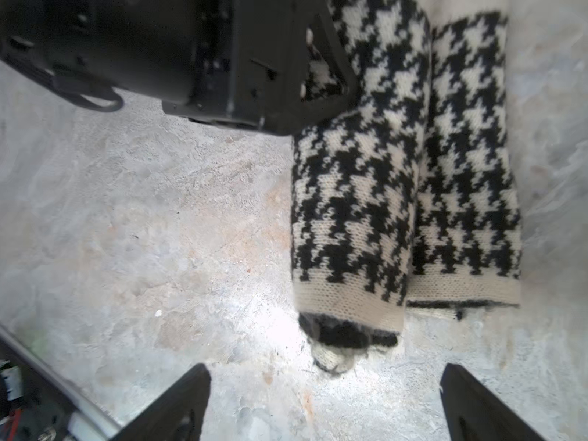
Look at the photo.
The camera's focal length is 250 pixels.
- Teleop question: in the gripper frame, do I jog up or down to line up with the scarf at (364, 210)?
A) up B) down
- A
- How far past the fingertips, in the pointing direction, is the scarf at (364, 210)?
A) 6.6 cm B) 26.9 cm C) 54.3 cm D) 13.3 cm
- A
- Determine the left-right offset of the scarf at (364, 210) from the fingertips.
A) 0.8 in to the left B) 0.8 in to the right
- B
